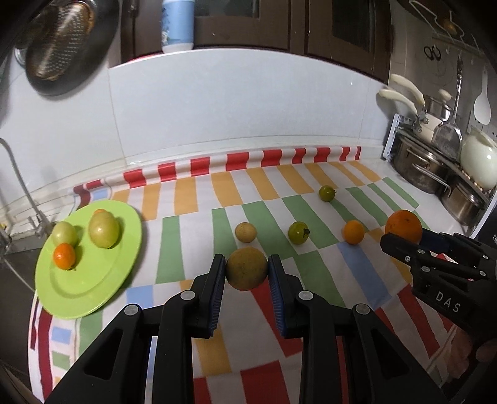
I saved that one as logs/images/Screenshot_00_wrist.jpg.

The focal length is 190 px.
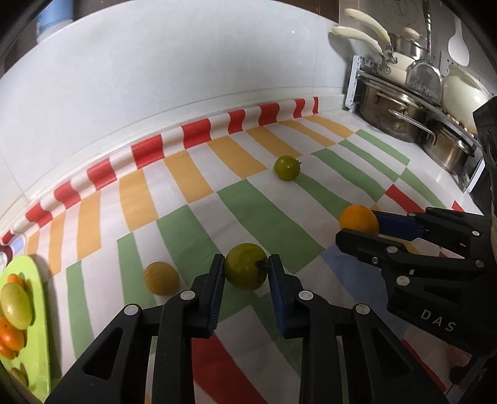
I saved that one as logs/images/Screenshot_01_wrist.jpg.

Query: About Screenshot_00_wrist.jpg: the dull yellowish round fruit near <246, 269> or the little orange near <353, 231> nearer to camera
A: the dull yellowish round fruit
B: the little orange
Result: A: the dull yellowish round fruit
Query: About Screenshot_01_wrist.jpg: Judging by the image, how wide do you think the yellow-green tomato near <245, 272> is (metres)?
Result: 0.025m
